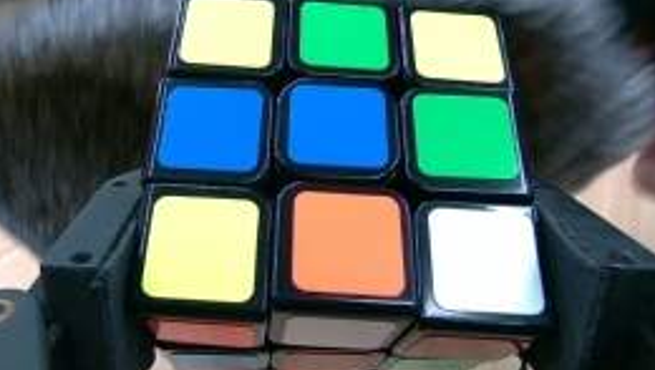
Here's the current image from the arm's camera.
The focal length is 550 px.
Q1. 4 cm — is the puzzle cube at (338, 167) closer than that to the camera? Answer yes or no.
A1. no

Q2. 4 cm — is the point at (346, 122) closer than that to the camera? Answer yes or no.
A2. no

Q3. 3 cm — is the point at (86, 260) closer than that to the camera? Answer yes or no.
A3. no

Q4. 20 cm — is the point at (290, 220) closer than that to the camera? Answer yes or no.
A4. yes

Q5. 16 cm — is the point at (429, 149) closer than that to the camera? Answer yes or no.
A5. yes

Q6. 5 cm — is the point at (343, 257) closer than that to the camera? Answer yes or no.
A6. no

